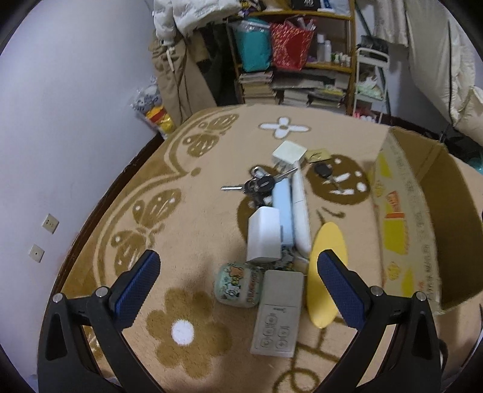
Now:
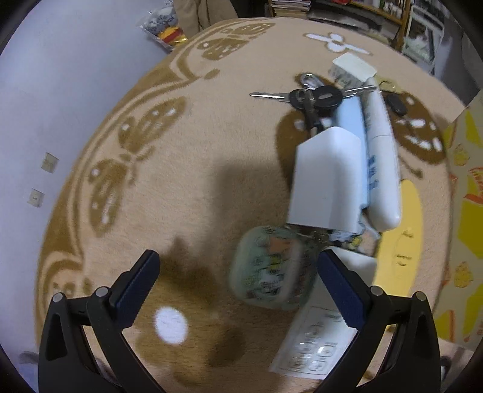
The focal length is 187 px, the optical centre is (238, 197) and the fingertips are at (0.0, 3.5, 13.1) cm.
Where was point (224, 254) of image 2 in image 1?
[212, 282]
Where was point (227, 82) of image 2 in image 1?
[206, 178]
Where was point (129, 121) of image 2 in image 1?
[140, 203]
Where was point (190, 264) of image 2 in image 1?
[193, 291]
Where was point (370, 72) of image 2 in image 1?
[300, 153]
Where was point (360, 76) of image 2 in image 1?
[290, 160]
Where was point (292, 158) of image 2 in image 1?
[246, 226]
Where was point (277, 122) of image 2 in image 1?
[238, 205]
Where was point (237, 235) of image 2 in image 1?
[218, 271]
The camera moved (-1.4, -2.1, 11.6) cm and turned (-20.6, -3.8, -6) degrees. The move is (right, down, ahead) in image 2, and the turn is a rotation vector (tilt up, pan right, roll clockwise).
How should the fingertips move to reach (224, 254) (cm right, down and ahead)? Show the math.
In image 1: (212, 282)
Lens distortion: too large to triangulate
Depth by eye ≈ 13.7 cm
Right of the camera = (x − centre x) × depth / focal length = (224 − 238) × 13.7 / 187 = -1.0 cm
Down from the camera = (y − centre y) × depth / focal length = (254 − 197) × 13.7 / 187 = 4.2 cm
From the fingertips = (right, down, depth) − fingertips = (-1.0, 4.2, 13.7) − (0.0, 3.5, 13.1) = (-1.0, 0.7, 0.6) cm
Between the fingers? yes
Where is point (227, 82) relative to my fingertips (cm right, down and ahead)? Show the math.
In image 1: (206, 178)
Lens distortion: too large to triangulate
Depth by eye ≈ 19.2 cm
Right of the camera ≈ -1.3 cm
Down from the camera ≈ -13.6 cm
From the fingertips = (right, down, depth) − fingertips = (-1.3, -13.6, 19.2) − (0.0, 3.5, 13.1) = (-1.3, -17.1, 6.1) cm
Between the fingers? no
